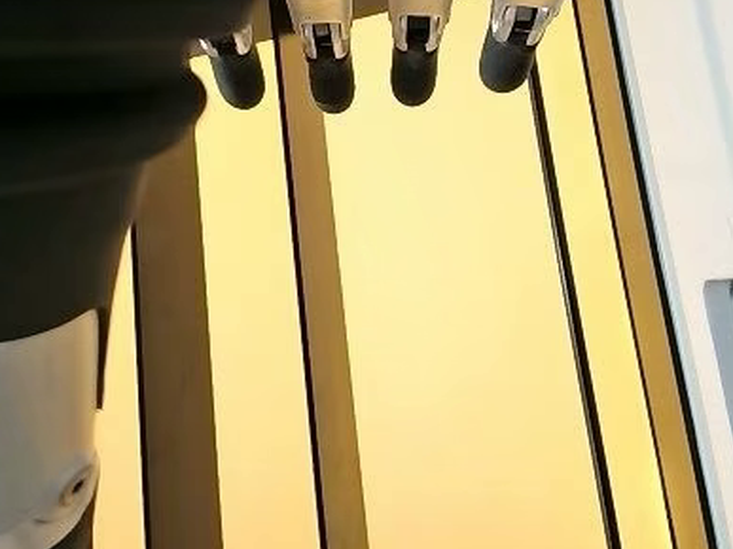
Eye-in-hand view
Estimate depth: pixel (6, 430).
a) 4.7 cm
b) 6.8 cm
b
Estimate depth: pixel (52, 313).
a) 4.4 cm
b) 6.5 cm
b
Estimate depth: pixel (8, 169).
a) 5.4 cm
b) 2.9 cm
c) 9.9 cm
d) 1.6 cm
a
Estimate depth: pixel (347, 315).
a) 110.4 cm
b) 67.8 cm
b
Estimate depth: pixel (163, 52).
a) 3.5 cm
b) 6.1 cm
b
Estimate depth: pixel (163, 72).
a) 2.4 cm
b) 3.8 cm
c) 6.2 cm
c
